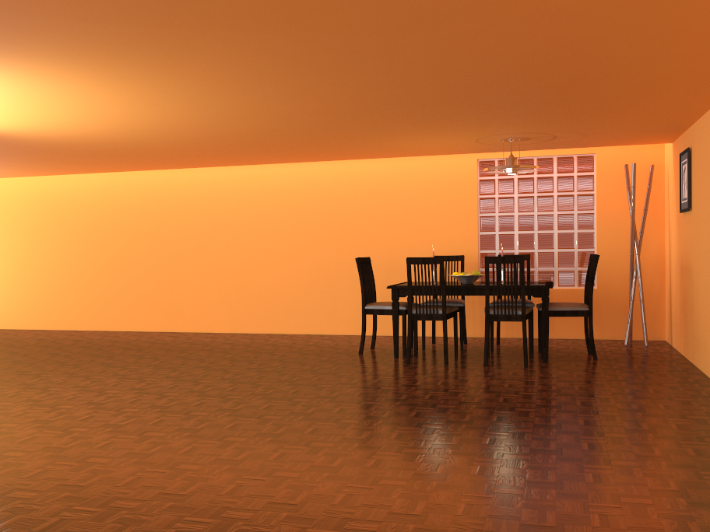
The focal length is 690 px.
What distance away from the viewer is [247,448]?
3021mm

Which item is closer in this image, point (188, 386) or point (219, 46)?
point (219, 46)

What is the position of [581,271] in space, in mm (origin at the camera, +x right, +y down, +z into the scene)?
(2110, 54, 6375)

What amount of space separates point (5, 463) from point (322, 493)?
55.2 inches

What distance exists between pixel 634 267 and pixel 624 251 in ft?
1.02

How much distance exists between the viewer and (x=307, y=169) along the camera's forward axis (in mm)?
7087

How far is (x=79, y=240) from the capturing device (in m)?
7.88

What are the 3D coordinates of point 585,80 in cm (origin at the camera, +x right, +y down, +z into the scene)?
(119, -96, 354)

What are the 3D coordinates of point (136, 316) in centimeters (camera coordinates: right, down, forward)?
(-242, 56, 770)

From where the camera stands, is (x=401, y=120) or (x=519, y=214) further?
(x=519, y=214)

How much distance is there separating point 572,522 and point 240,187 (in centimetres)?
574

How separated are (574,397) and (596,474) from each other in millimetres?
1358

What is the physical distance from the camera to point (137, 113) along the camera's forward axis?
13.9 ft

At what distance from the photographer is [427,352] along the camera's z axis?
5.71 m

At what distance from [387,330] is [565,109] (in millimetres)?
3238

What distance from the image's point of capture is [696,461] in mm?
2699

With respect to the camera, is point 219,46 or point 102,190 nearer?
point 219,46

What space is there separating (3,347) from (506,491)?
566cm

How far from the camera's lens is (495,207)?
21.6 feet

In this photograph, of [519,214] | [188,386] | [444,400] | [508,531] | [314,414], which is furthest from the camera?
[519,214]

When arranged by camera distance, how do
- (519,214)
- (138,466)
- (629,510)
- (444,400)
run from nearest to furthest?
(629,510) → (138,466) → (444,400) → (519,214)

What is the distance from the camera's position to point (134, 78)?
11.2ft

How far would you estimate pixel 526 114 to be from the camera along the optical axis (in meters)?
4.43
